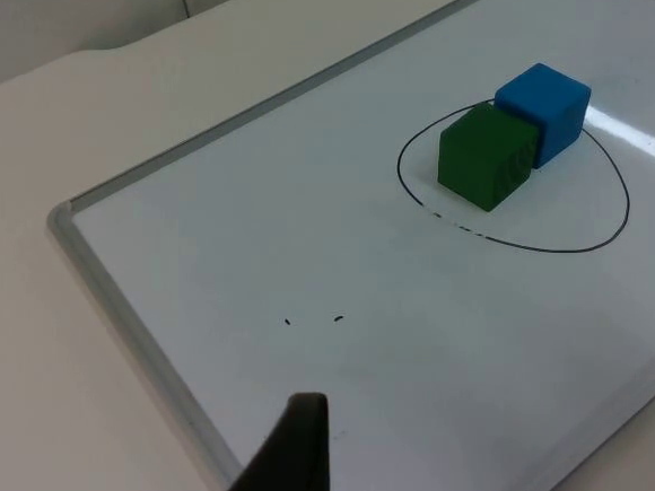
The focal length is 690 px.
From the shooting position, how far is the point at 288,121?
598 mm

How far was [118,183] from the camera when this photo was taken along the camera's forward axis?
568 millimetres

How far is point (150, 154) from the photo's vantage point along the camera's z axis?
590mm

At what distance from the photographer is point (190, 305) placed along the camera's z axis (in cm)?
47.9

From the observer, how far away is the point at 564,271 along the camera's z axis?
46.4 cm

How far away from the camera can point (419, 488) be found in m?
0.381

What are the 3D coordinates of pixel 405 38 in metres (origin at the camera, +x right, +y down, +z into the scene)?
(0.075, -0.197, 0.661)

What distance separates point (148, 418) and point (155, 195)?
0.638ft

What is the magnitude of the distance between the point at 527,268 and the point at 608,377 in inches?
3.57

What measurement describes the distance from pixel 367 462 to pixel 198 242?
21.2 centimetres

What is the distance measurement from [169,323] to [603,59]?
433mm

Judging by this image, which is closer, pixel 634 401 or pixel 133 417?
pixel 634 401

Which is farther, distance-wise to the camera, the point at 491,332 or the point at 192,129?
the point at 192,129

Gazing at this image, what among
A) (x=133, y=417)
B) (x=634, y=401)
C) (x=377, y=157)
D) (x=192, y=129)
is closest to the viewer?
(x=634, y=401)

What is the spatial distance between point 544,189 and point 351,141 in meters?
0.159

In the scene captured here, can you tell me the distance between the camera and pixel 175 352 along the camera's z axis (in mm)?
455

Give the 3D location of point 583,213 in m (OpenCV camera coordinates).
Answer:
(0.183, -0.023, 0.494)

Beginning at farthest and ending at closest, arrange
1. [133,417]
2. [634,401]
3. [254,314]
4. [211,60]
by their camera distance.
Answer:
1. [211,60]
2. [254,314]
3. [133,417]
4. [634,401]

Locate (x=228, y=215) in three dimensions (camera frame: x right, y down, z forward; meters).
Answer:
(-0.075, -0.023, 0.531)

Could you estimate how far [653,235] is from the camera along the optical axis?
476 mm

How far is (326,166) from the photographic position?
1.820 feet

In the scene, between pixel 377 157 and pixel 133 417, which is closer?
pixel 133 417

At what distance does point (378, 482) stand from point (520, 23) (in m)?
0.464
